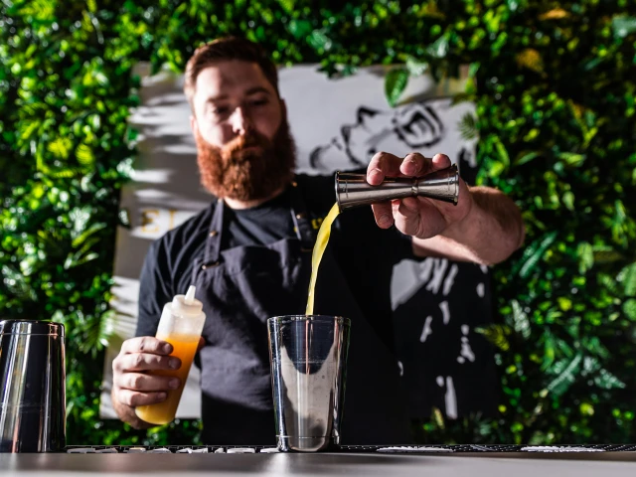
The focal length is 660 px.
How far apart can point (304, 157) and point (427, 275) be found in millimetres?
568

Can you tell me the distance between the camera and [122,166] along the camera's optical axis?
2250mm

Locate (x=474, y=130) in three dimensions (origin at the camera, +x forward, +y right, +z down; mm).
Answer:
(2226, 525, -362)

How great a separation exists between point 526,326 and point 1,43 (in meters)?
2.07

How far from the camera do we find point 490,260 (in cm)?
194

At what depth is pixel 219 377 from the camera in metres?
1.84

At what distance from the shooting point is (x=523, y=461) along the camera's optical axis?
52 centimetres

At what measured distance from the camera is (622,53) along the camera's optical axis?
7.79ft

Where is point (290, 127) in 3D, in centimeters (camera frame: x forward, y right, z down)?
(225, -9, -38)

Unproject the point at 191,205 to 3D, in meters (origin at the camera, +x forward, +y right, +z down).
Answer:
(2.20, -0.42, -0.11)

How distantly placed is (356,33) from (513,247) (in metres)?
0.94

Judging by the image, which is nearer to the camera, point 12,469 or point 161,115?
point 12,469

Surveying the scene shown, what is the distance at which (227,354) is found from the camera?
6.01ft

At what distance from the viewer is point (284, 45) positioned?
2.32m

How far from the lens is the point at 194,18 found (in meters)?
2.34

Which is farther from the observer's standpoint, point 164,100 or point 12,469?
point 164,100

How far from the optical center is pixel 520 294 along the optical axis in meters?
2.14

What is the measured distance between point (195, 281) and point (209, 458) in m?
1.42

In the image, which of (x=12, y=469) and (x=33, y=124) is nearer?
(x=12, y=469)

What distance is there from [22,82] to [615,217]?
210 centimetres

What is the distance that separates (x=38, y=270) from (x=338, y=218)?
101 cm
